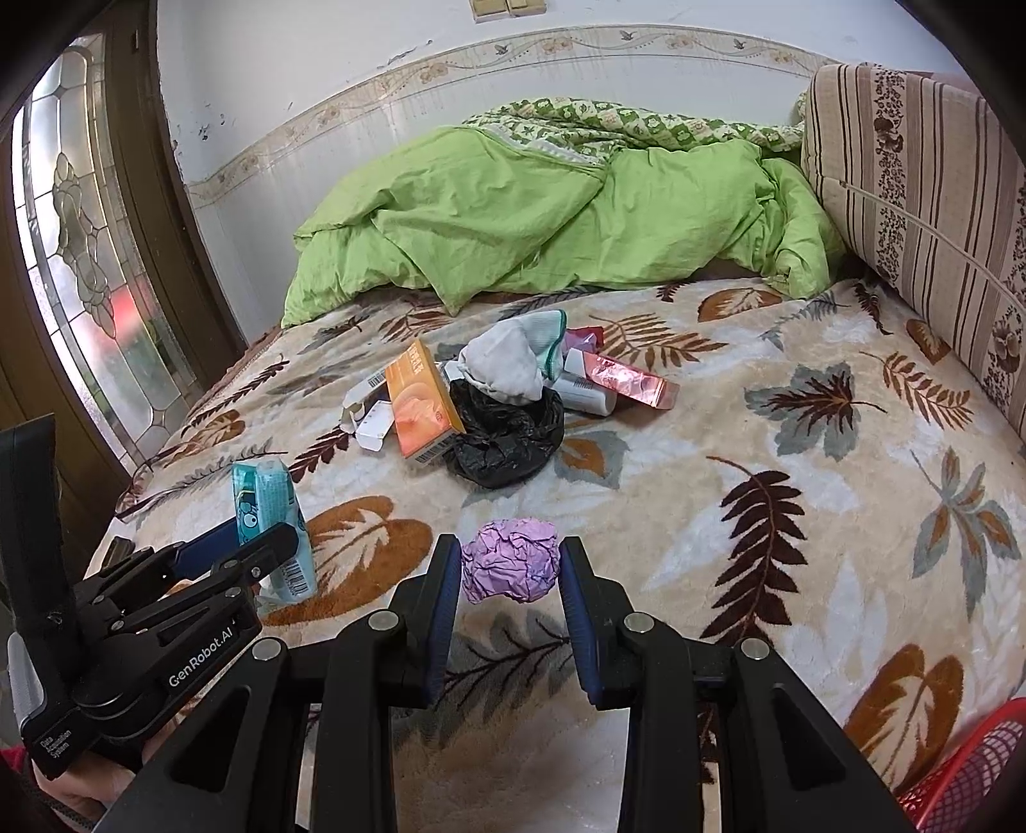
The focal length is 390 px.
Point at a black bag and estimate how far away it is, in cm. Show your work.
Location: (507, 441)
Endpoints: (465, 433), (561, 439)
Size in the image = √((561 - 465)² + (439 - 433)²) = 96 px
Actual size ≈ 6.7 cm
Depth = focal length · actual size / size in the image = 390 · 6.7 / 96 = 27.2 cm
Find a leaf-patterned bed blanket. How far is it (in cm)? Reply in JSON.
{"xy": [828, 493], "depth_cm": 20.0}
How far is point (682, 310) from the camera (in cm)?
45.9
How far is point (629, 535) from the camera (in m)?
0.226
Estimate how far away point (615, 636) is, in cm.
7.6
